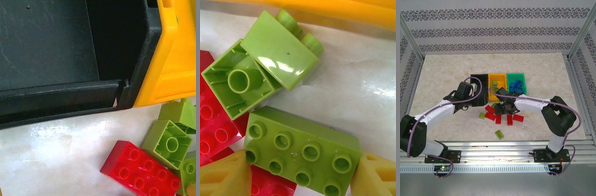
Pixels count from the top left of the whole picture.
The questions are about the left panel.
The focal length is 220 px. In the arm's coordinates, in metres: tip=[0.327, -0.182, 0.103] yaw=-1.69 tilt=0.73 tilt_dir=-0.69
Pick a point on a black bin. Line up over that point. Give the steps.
Black bin: at (22, 33)
Where the gripper would land: (60, 166)
Offset right in the image ≈ -0.034 m
Offset up in the image ≈ 0.101 m
Image right, in the arm's axes = (cos(yaw), sin(yaw)) = (cos(-1.69), sin(-1.69)) = (-0.119, -0.993)
Image up, in the arm's axes = (-sin(yaw), cos(yaw)) = (0.993, -0.119)
Move = offset right * image right + offset up * image up = -0.034 * (-0.119, -0.993) + 0.101 * (0.993, -0.119) = (0.104, 0.022) m
Goal = tip + move = (0.327, -0.182) + (0.104, 0.022) = (0.431, -0.160) m
Distance to move = sqrt(0.104^2 + 0.022^2) = 0.106 m
Lined up before the move (within 0.02 m)? 0.106 >= 0.02, so no
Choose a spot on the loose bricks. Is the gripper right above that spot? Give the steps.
Loose bricks: at (141, 172)
Where the gripper would land: (60, 166)
Offset right in the image ≈ 0.062 m
Offset up in the image ≈ -0.004 m
Image right, in the arm's axes = (cos(yaw), sin(yaw)) = (cos(-1.69), sin(-1.69)) = (-0.119, -0.993)
Image up, in the arm's axes = (-sin(yaw), cos(yaw)) = (0.993, -0.119)
Move = offset right * image right + offset up * image up = 0.062 * (-0.119, -0.993) + (-0.004) * (0.993, -0.119) = (-0.011, -0.061) m
Goal = tip + move = (0.327, -0.182) + (-0.011, -0.061) = (0.316, -0.243) m
Distance to move = sqrt((-0.011)^2 + (-0.061)^2) = 0.062 m
Lined up (within 0.02 m)? 0.062 >= 0.02, so no
